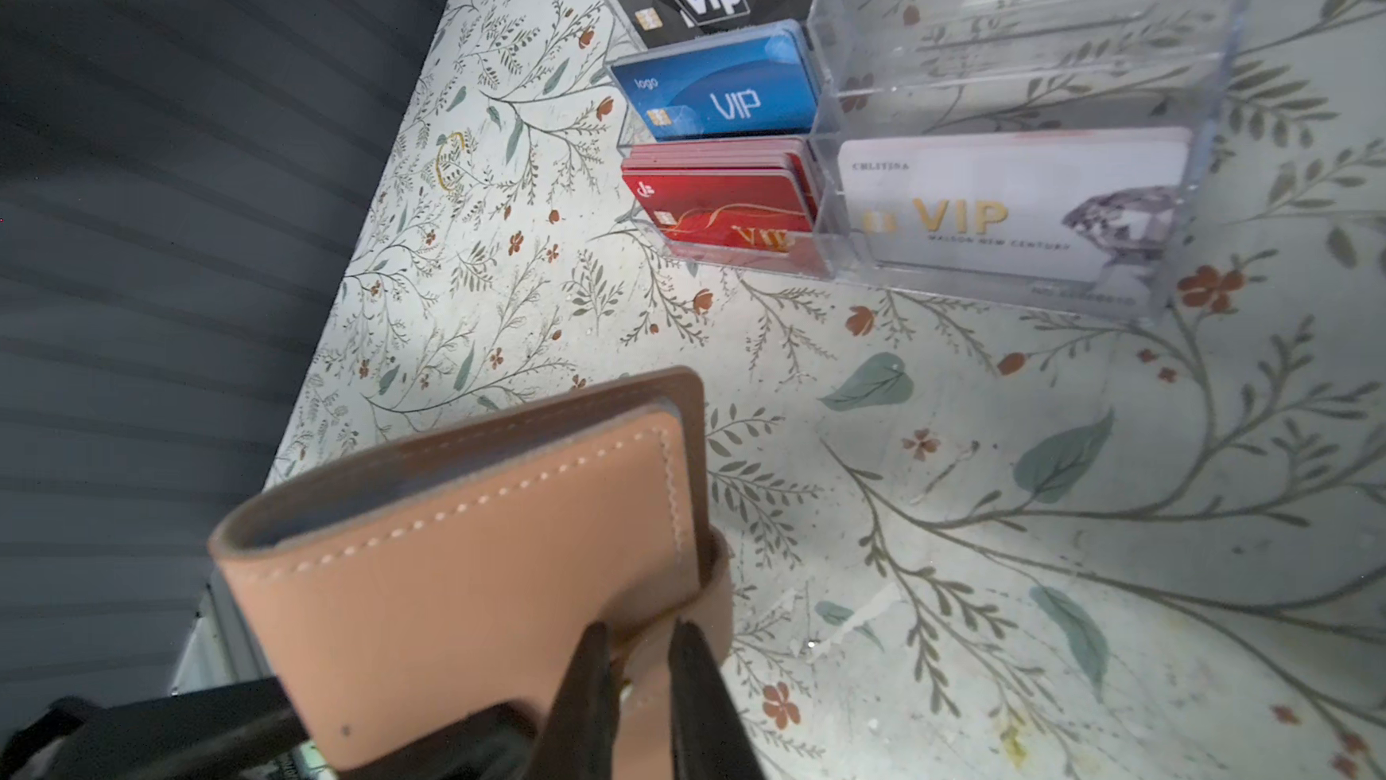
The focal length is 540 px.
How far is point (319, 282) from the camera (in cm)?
60.1
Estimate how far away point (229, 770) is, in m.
0.099
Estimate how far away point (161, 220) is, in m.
0.498
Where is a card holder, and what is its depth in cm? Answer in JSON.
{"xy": [421, 570], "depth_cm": 8.0}
